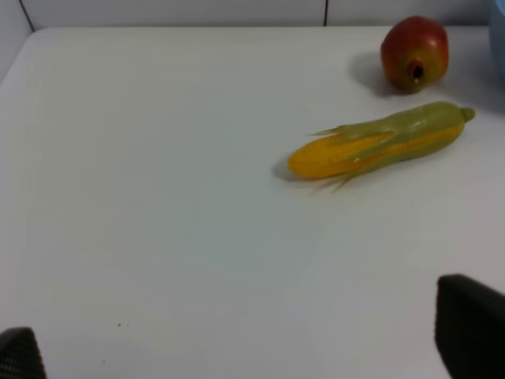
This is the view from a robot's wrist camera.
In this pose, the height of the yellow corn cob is 4.1 cm.
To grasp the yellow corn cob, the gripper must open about 4.0 cm.
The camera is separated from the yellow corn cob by 41.3 cm.
